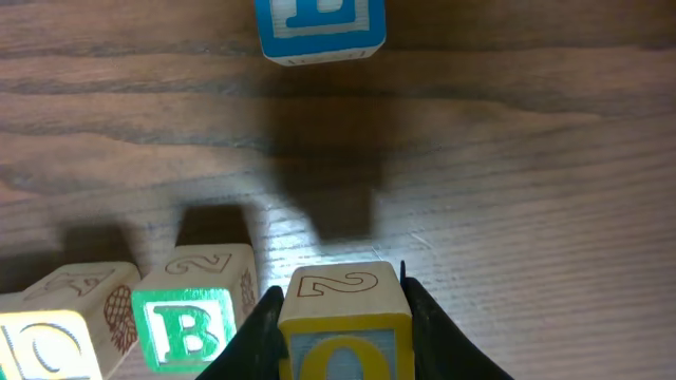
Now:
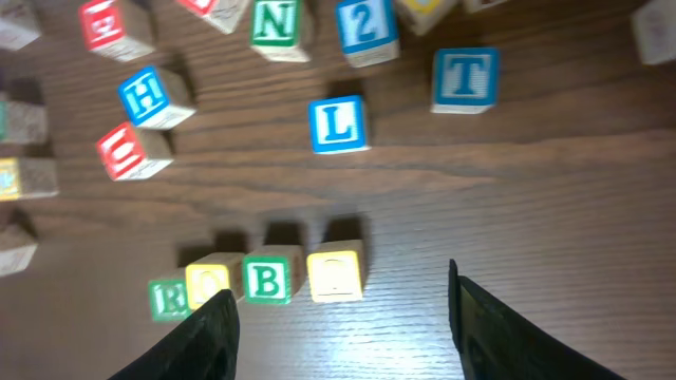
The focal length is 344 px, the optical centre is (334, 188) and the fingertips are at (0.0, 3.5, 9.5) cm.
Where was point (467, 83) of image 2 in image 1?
out of view
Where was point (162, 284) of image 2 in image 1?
out of view
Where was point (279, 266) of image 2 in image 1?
[213, 305]
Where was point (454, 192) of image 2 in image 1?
[521, 141]
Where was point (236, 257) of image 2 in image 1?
[106, 278]
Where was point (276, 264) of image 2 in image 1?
[206, 302]
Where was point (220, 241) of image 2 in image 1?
[73, 241]
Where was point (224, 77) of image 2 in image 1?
out of view
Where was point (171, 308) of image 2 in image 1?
out of view
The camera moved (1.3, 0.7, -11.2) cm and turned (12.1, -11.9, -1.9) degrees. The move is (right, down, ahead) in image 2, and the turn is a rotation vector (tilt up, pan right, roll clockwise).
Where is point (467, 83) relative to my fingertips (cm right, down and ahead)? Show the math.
In image 1: out of view, so can't triangulate
Depth by eye: about 18.0 cm
Right of the camera = (x - centre x) * depth / focal length = (467 - 334) * 18.0 / 344 = 7.0 cm
Down from the camera = (y - centre y) * depth / focal length = (83 - 188) * 18.0 / 344 = -5.5 cm
Offset = (right, down, depth) - fingertips = (7.0, -5.5, 18.0) - (0.0, 3.5, 9.5) = (7.0, -9.0, 8.5) cm
Is that point where the fingertips would close? no
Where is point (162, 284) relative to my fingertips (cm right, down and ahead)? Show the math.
In image 1: out of view, so can't triangulate
Depth by eye: about 22.8 cm
Right of the camera = (x - centre x) * depth / focal length = (162 - 334) * 22.8 / 344 = -11.4 cm
Down from the camera = (y - centre y) * depth / focal length = (284 - 188) * 22.8 / 344 = 6.4 cm
Offset = (right, down, depth) - fingertips = (-11.4, 6.4, 22.8) - (0.0, 3.5, 9.5) = (-11.4, 2.9, 13.3) cm
Is that point where the fingertips would close? no
